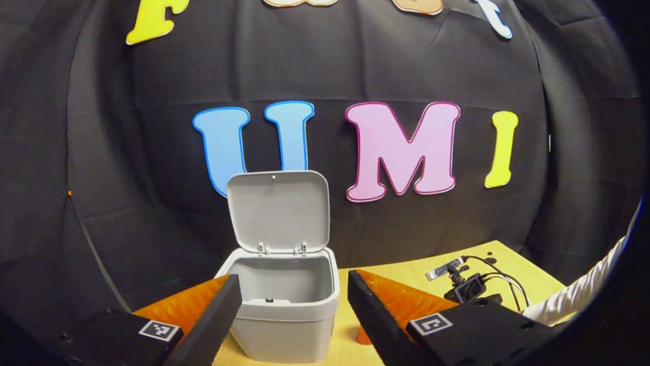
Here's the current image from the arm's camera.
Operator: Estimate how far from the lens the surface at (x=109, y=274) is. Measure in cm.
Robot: Around 54.6 cm.
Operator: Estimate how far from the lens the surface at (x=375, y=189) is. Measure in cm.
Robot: Around 70.2 cm.
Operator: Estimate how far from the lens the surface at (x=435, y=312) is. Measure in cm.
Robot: Around 9.0 cm.
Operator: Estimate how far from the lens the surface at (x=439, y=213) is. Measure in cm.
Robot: Around 76.2 cm.
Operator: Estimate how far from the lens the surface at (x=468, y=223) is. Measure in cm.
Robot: Around 79.5 cm.
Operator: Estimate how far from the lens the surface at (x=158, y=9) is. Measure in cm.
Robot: Around 40.9 cm.
